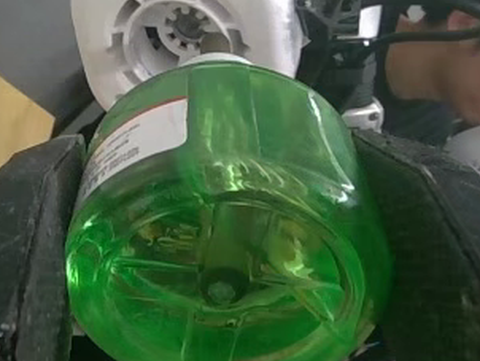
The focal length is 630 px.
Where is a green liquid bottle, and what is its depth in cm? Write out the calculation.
Position in the image: (228, 258)
Edges: (81, 190), (390, 267)
Apparent size = sqrt((390 - 81)**2 + (267 - 190)**2) = 318 px
Physical size ~ 4.0 cm
Depth = focal length * physical size / apparent size = 630 * 4.0 / 318 = 7.9 cm
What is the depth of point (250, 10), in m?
0.140
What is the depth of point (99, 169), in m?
0.085
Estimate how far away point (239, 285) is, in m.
0.082
